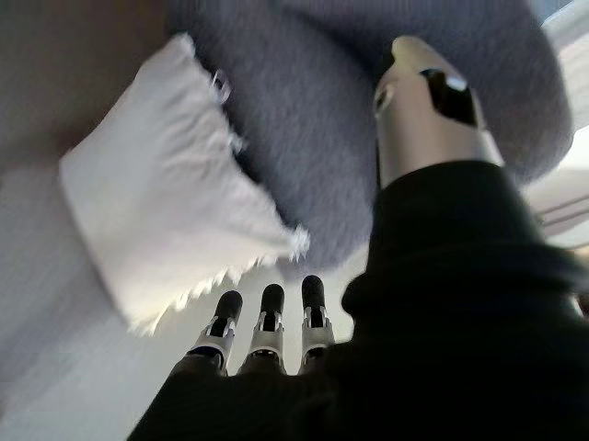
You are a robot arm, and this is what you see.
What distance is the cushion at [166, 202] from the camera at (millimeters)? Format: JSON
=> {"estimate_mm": 414}
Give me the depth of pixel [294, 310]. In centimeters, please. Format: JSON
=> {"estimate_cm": 80.7}
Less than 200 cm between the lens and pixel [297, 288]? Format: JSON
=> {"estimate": true}
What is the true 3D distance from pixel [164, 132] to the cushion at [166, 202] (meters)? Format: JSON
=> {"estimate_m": 0.103}
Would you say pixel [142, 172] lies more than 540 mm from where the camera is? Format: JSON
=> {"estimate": false}
